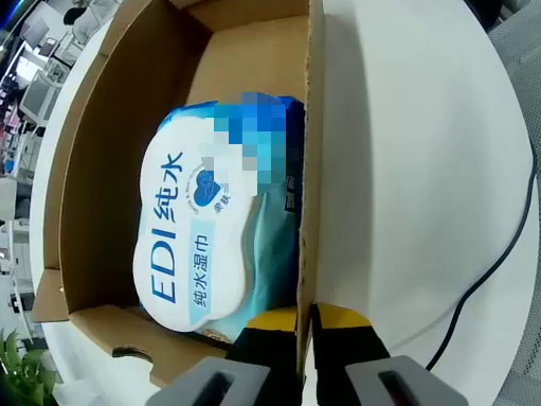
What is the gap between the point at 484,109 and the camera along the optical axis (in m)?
0.106

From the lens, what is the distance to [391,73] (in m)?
0.135

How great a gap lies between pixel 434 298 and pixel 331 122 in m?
0.141

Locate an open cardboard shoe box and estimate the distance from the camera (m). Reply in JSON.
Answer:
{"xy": [121, 151], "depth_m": 0.141}

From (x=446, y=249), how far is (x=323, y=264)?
0.084m

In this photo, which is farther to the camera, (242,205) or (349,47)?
(349,47)

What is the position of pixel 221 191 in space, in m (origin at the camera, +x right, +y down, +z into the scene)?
(-0.020, -0.005, 0.092)

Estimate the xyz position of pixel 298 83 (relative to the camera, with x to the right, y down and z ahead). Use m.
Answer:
(0.018, -0.092, 0.154)

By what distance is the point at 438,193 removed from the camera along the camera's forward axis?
116 mm

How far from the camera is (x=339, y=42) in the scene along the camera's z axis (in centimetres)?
15.2

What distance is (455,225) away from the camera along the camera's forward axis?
11.0cm

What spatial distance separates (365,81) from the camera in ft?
0.462

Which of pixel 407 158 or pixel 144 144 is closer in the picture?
pixel 407 158

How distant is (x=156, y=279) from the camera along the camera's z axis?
9.9 centimetres

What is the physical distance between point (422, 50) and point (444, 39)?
4.0 centimetres

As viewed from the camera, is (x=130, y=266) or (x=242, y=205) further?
(x=130, y=266)

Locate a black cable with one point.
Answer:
(499, 263)

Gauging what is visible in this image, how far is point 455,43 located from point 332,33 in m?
0.126

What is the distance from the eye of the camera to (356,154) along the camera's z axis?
0.449 feet
